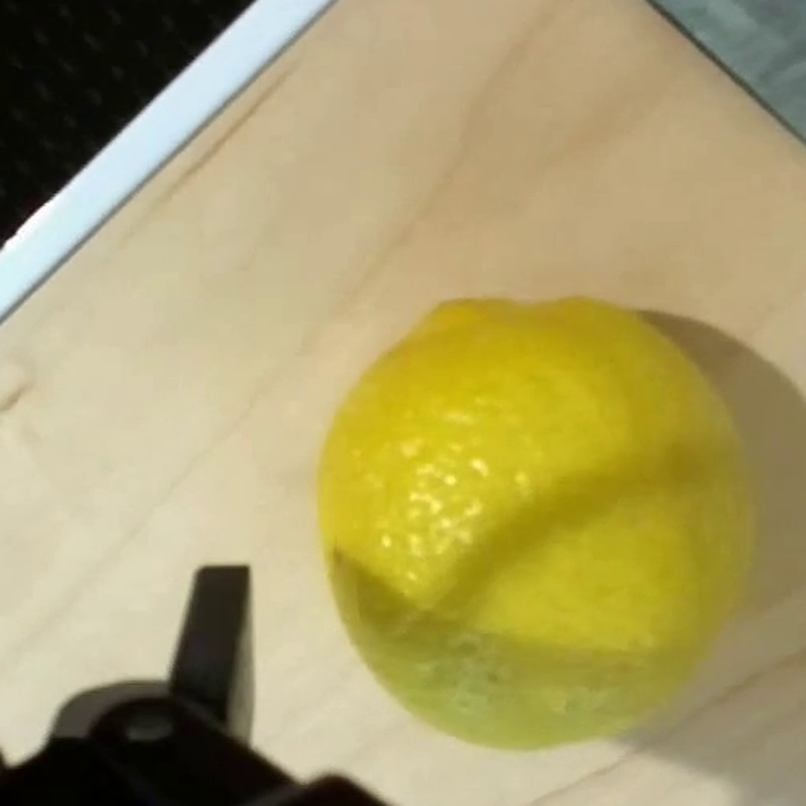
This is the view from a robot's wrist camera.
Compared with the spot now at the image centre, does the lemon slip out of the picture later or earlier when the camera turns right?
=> Later
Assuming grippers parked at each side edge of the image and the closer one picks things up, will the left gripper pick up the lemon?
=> No
